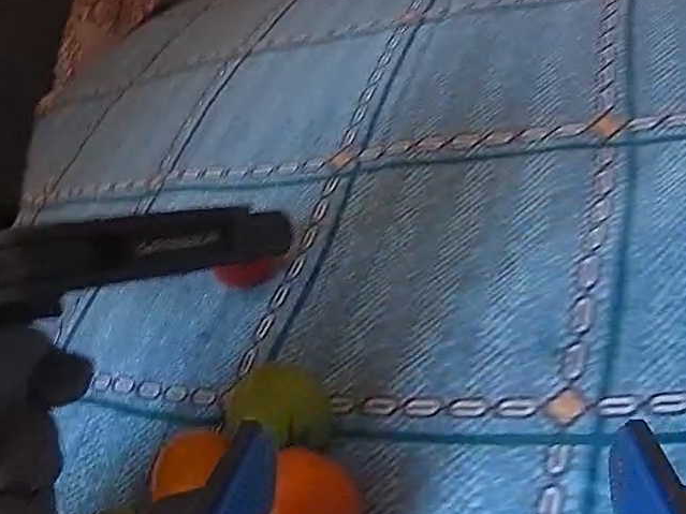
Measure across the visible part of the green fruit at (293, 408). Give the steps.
True size ≈ 3.5 cm
Edges: (235, 385), (333, 424)
Size in the image = sqrt((333 - 235)^2 + (424 - 385)^2) = 105 px
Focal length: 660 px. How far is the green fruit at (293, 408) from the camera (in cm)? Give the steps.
Distance = focal length * true size / size in the image = 660 * 3.5 / 105 = 22.0 cm
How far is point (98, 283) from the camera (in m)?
0.165
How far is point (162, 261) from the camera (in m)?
0.182
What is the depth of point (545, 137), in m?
0.278
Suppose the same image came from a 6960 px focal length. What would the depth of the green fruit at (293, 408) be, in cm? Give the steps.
Distance = focal length * true size / size in the image = 6960 * 3.5 / 105 = 232.0 cm
